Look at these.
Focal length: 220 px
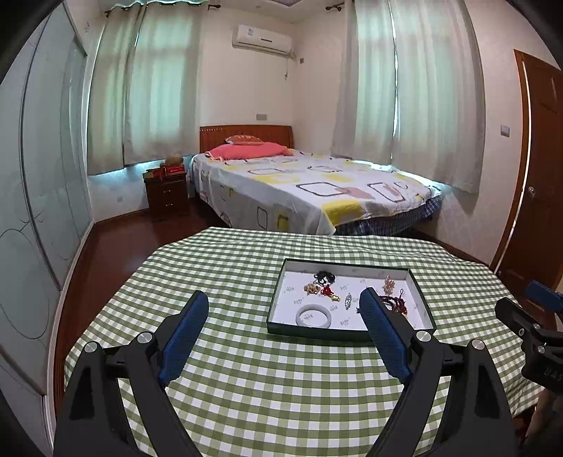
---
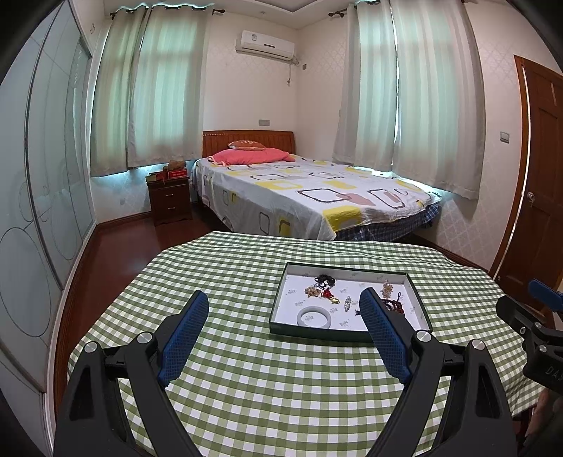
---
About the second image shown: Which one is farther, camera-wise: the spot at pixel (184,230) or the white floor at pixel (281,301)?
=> The spot at pixel (184,230)
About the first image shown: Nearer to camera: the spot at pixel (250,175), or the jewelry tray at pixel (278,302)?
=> The jewelry tray at pixel (278,302)
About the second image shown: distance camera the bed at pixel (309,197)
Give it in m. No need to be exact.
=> 1.0 m
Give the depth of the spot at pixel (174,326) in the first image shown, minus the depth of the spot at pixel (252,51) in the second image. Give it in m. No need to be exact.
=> -2.0 m
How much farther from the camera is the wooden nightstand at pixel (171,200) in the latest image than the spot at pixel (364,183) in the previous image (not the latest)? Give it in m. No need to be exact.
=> 0.8 m
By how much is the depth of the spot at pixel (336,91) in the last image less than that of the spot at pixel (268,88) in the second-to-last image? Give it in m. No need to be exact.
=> 0.4 m
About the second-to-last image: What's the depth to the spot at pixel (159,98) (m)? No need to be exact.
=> 1.7 m
